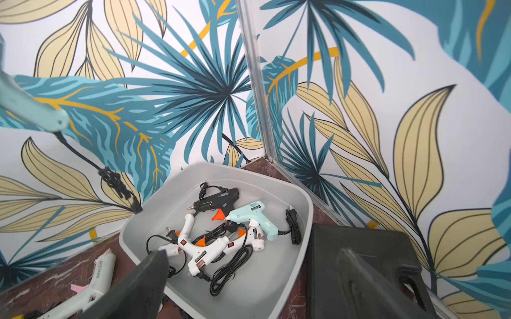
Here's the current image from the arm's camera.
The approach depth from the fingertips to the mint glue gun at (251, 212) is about 12 in.
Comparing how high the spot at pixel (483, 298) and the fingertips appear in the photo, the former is lower.
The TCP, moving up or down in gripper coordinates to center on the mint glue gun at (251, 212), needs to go 10 in down.
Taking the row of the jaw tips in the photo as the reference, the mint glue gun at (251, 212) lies above it.
